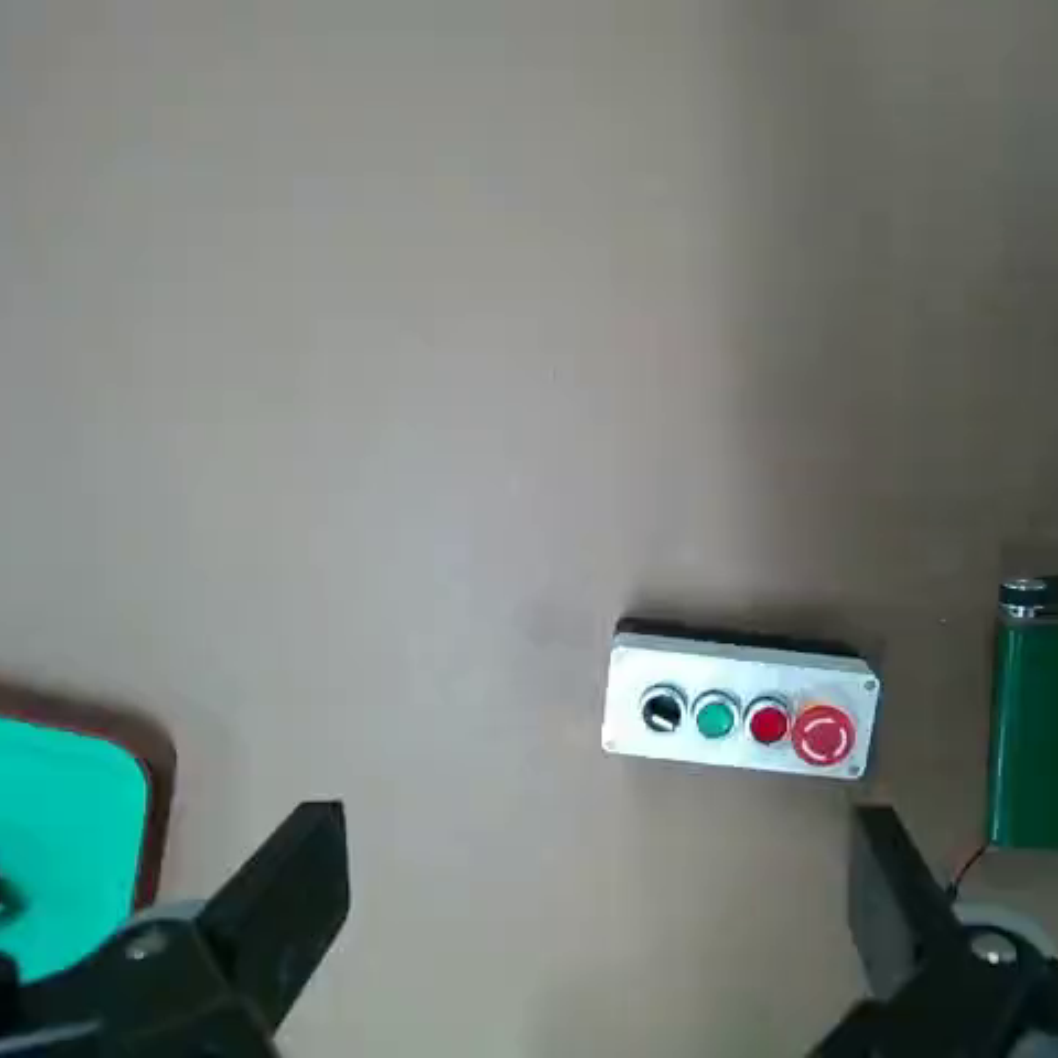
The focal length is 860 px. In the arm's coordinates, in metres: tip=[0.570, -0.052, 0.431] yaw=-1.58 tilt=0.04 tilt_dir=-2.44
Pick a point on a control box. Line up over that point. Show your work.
Control box: pixel (765, 704)
Where the gripper would land: (632, 516)
Offset right in the picture ≈ 0.082 m
Offset up in the picture ≈ -0.108 m
Picture right, in the arm's axes = (cos(yaw), sin(yaw)) = (cos(-1.58), sin(-1.58)) = (-0.009, -1.000)
Picture up, in the arm's axes = (-sin(yaw), cos(yaw)) = (1.000, -0.009)
Move = offset right × picture right + offset up × picture up = 0.082 × (-0.009, -1.000) + (-0.108) × (1.000, -0.009) = (-0.109, -0.081) m
Goal = tip + move = (0.570, -0.052) + (-0.109, -0.081) = (0.461, -0.133) m
Distance to move = √((-0.109)² + (-0.081)²) = 0.136 m
Lined up already (within 0.02 m)? 0.136 ≥ 0.02, so no
